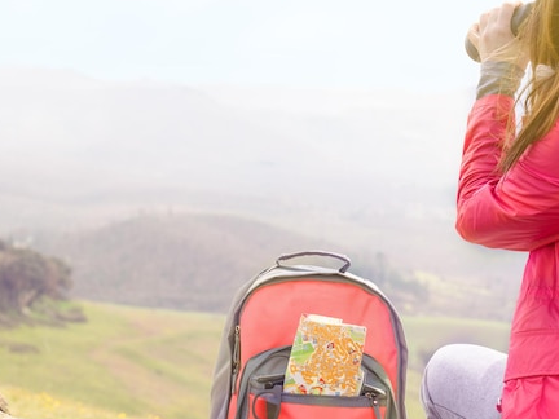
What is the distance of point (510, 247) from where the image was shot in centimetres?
256

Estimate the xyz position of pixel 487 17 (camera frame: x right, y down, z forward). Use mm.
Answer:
(688, -637, 2728)

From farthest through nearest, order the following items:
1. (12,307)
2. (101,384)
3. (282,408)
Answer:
1. (12,307)
2. (101,384)
3. (282,408)

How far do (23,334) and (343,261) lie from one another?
53578 mm

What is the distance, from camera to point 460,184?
2.60 metres

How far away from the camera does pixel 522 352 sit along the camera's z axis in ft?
8.11

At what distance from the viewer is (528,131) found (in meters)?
2.31

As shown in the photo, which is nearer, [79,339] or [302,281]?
[302,281]

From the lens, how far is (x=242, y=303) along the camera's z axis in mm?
3133

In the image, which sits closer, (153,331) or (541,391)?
(541,391)

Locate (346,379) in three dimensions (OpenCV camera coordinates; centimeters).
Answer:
(25, 63, 299)

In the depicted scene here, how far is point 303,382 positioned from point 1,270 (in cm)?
5829

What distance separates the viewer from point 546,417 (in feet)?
7.73

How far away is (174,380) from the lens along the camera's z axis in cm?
5181

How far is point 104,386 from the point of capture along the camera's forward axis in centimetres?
4617

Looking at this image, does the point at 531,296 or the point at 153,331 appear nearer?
the point at 531,296

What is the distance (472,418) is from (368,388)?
39cm

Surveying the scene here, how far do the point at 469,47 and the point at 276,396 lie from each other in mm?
1424

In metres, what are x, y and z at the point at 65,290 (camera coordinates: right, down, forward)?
(-16.84, 6.36, 63.09)

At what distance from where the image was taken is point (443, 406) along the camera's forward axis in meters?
3.07

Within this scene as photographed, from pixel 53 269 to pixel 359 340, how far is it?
61136 millimetres

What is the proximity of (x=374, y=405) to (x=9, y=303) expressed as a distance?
187 ft

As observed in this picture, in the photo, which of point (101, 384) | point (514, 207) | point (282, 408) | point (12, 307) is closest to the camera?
point (514, 207)
